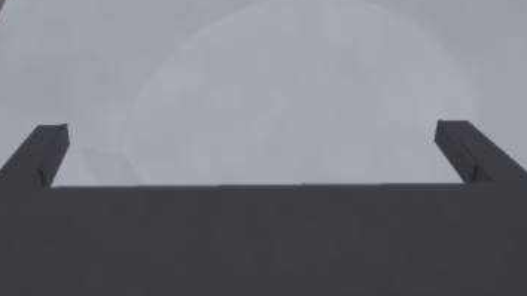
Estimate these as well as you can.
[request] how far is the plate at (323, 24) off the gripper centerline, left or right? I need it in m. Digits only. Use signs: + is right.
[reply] 0.021
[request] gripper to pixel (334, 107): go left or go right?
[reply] right
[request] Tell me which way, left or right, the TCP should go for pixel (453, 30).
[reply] right
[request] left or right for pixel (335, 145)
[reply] right
